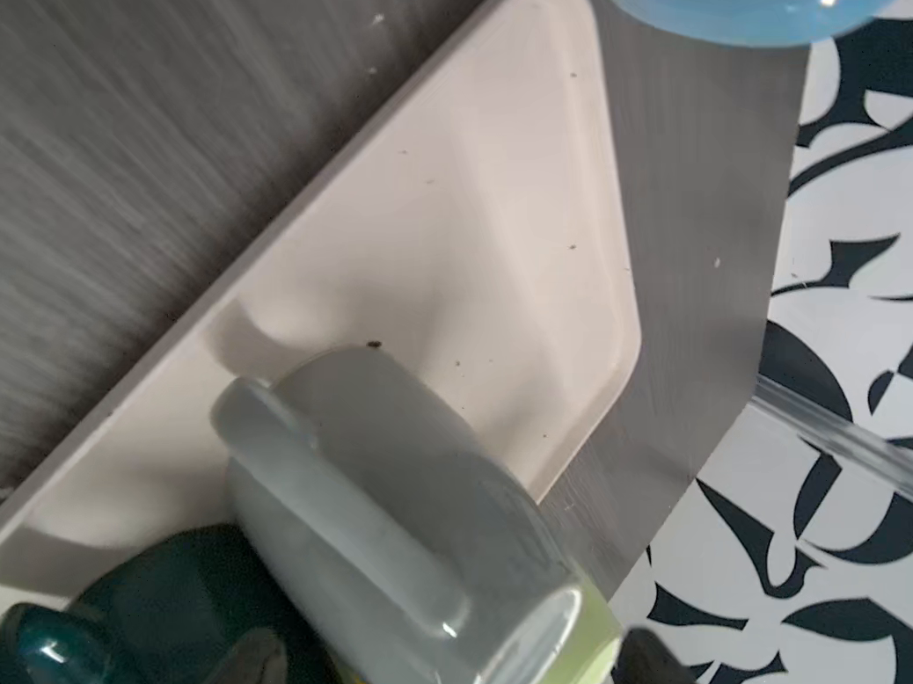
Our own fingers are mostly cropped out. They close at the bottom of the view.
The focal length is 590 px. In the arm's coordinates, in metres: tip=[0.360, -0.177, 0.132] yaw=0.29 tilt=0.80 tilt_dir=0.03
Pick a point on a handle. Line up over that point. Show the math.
Handle: pixel (260, 427)
Where the gripper would land: (153, 353)
Error right in the picture ≈ 0.011 m
Error up in the picture ≈ -0.015 m
Picture right, in the arm's axes = (cos(yaw), sin(yaw)) = (cos(0.29), sin(0.29)) = (0.958, 0.286)
Picture up, in the arm's axes = (-sin(yaw), cos(yaw)) = (-0.286, 0.958)
Move = error right * picture right + error up * picture up = 0.011 * (0.958, 0.286) + (-0.015) * (-0.286, 0.958) = (0.015, -0.011) m
Target = tip + move = (0.360, -0.177) + (0.015, -0.011) = (0.375, -0.188) m
Length of the move = sqrt(0.015^2 + (-0.011)^2) = 0.019 m
Lined up to begin with (within 0.02 m)? 0.019 < 0.02, so yes
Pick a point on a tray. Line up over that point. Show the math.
Tray: pixel (449, 248)
Where the gripper would land: (153, 353)
Error right in the picture ≈ 0.107 m
Error up in the picture ≈ -0.013 m, after correcting for the viewing angle (in raw pixels, the point is above the landing spot)
Picture right, in the arm's axes = (cos(yaw), sin(yaw)) = (cos(0.29), sin(0.29)) = (0.958, 0.286)
Picture up, in the arm's axes = (-sin(yaw), cos(yaw)) = (-0.286, 0.958)
Move = error right * picture right + error up * picture up = 0.107 * (0.958, 0.286) + (-0.013) * (-0.286, 0.958) = (0.106, 0.018) m
Target = tip + move = (0.360, -0.177) + (0.106, 0.018) = (0.466, -0.159) m
Length of the move = sqrt(0.106^2 + 0.018^2) = 0.108 m
Lined up to begin with (within 0.02 m)? 0.108 >= 0.02, so no
